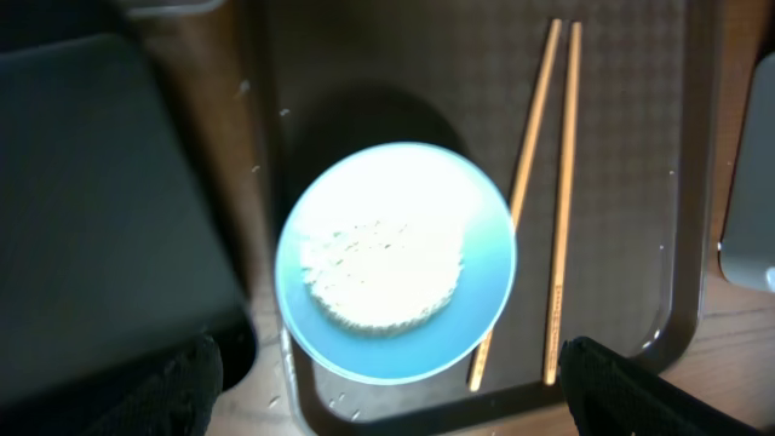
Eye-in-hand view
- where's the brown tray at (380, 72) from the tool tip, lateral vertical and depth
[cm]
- 0.5 centimeters left; 4.9 centimeters up; 16.3 centimeters forward.
